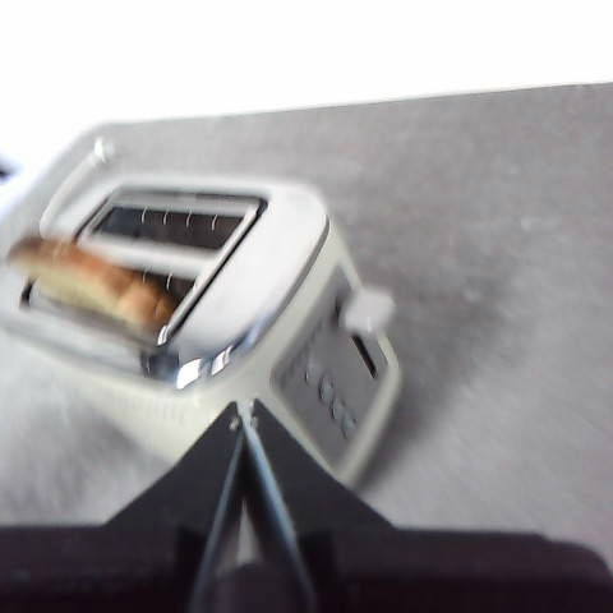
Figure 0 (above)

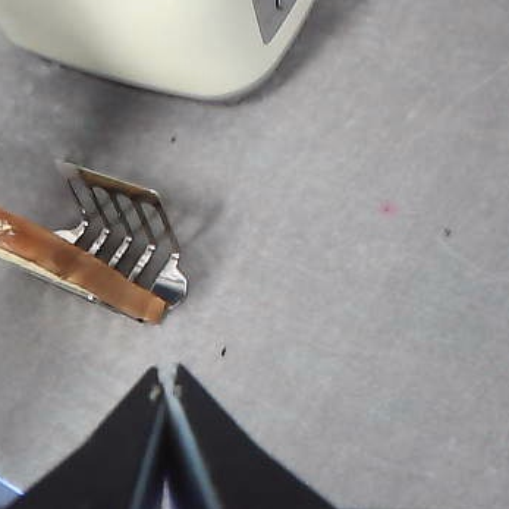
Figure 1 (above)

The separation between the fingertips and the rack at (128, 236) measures 328 mm.
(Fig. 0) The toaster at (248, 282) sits 303 mm from the camera.
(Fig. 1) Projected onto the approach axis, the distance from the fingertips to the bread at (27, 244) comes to 181 mm.
